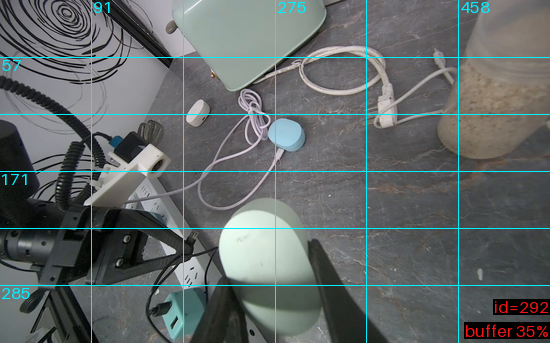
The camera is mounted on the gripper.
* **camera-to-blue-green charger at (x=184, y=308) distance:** 23.2 cm
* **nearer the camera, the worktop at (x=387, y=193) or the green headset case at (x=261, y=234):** The green headset case
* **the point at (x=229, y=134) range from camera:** 41.8 cm
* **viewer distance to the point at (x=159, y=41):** 67.3 cm
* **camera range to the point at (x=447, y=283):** 18.5 cm
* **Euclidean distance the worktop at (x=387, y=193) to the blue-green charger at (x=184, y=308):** 27.7 cm
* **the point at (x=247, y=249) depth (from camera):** 7.9 cm
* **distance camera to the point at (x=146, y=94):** 69.0 cm
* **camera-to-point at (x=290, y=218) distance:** 8.1 cm
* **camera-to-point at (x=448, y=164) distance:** 21.3 cm
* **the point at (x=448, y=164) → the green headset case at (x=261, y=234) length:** 24.3 cm
